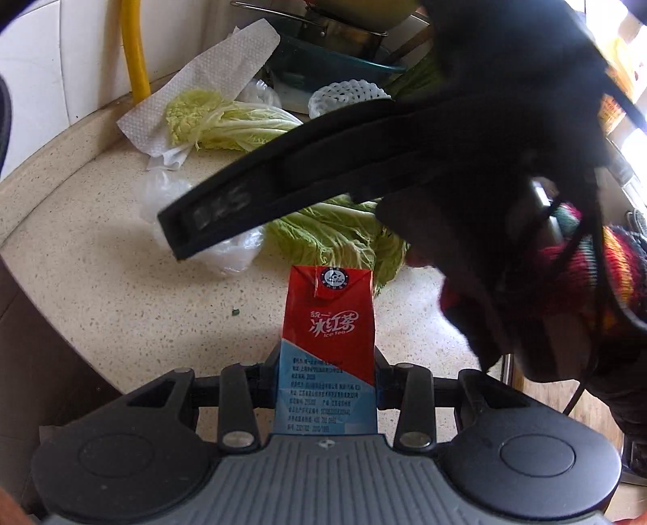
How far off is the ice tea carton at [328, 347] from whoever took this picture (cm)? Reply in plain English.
Depth: 10.6 centimeters.

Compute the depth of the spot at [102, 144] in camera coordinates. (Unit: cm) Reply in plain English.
Its depth is about 21.7 centimeters.

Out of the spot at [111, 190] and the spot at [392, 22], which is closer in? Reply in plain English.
The spot at [111, 190].

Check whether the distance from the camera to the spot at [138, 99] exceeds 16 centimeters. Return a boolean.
True

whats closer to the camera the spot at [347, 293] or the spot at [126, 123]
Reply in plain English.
Going with the spot at [347, 293].

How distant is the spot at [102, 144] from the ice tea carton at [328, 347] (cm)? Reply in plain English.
It's about 29.4 centimeters.

